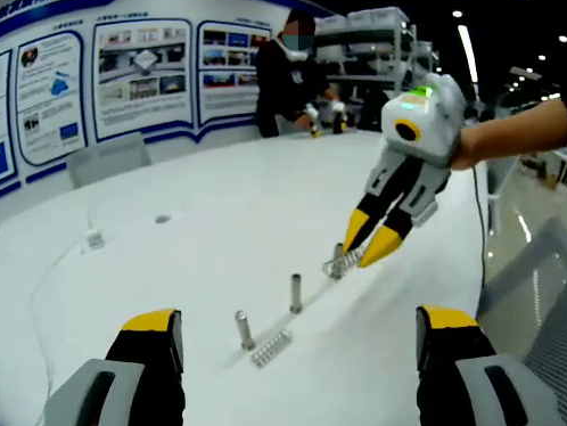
How far is point 266,3 from where the picture was taken, in cm? Digits only.
Answer: 201.9
What is the depth value of point 182,281, in cm? Digits only.
Answer: 33.6
What is the Euclidean distance between point 182,281 and the loose spring at 271,347, in cm? Digits only.
Answer: 17.5
